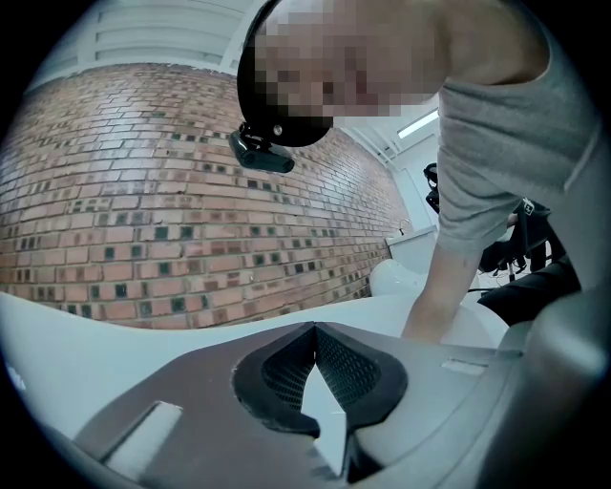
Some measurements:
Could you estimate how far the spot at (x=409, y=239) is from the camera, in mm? About 1188 millimetres.
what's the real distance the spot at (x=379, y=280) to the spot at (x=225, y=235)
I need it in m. About 0.831 metres.
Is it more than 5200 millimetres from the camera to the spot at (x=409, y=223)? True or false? False.
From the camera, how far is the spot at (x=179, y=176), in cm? About 42.3 centimetres.
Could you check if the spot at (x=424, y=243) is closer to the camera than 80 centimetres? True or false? False.
